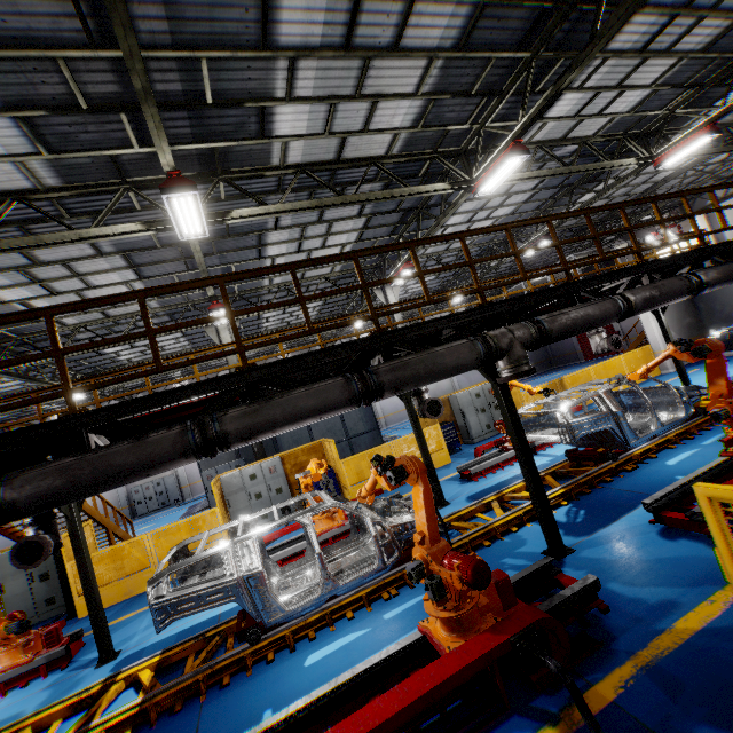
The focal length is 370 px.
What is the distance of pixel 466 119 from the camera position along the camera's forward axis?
926 centimetres

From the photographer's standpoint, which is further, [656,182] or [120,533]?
[656,182]

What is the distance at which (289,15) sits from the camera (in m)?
5.56

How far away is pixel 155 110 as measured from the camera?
5090mm

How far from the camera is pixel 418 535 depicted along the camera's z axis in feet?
15.4

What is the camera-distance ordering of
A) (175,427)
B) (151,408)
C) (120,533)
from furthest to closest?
(120,533) > (151,408) > (175,427)

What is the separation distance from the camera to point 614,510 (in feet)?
21.8

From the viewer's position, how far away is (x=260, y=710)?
4.61 metres

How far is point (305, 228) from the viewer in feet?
39.2

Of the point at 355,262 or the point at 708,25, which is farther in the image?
the point at 708,25

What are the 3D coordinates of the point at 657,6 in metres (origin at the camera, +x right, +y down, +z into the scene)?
(6.06, -7.49, 7.62)

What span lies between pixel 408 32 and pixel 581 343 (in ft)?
114

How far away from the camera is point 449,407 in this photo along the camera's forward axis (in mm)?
16297

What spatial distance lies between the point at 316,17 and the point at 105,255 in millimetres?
7980

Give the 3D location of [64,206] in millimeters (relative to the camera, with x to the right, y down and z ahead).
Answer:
(-6488, -3435, 7879)

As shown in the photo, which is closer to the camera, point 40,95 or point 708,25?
point 40,95

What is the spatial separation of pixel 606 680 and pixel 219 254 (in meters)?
12.8

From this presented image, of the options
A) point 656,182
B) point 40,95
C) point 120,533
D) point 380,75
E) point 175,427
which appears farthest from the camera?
point 656,182

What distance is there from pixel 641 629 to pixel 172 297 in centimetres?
1532

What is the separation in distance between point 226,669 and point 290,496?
757 centimetres

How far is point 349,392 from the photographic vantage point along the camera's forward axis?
15.4 ft

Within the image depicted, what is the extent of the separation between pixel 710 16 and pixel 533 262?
797 inches

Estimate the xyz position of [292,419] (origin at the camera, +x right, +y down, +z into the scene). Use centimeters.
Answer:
(-90, 65, 448)
